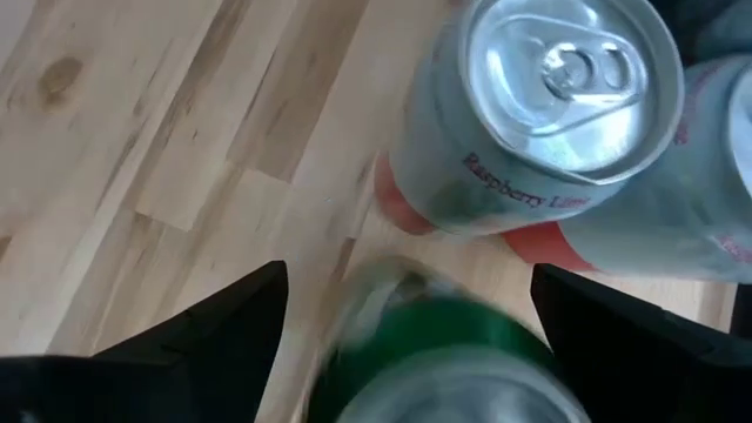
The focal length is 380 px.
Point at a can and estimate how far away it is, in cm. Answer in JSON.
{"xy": [546, 93], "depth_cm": 8.6}
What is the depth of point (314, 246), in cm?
23.8
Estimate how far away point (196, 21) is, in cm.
24.6
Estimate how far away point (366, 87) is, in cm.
25.6
